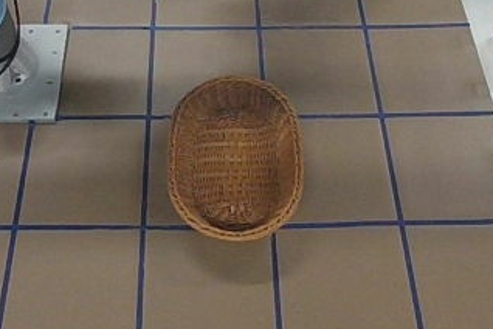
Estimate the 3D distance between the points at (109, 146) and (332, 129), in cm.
45.2
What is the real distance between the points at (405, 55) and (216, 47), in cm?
41.4
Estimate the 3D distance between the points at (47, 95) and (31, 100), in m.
0.03
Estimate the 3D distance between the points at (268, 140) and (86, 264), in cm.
41.9
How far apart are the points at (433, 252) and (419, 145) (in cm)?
22.3
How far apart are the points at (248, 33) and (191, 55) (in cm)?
14.2
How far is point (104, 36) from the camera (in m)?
1.29
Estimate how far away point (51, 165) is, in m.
1.13
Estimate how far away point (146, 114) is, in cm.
118.2
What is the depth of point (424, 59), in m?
1.25
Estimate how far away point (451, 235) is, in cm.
104.7
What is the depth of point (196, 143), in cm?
112.7
